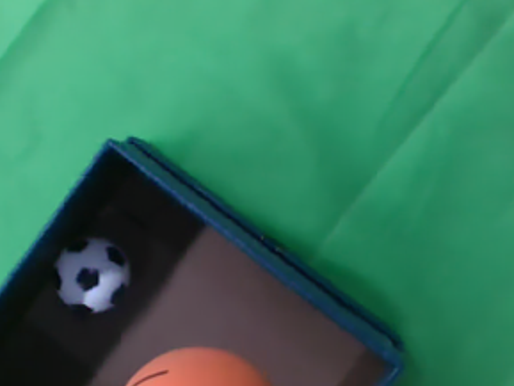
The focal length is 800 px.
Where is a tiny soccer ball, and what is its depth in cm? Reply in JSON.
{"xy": [93, 269], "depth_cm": 35.7}
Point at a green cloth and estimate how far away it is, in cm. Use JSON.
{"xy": [457, 82], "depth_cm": 37.5}
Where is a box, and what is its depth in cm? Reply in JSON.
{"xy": [224, 294], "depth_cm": 38.6}
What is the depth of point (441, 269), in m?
0.38
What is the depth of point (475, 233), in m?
0.38
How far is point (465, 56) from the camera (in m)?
0.38
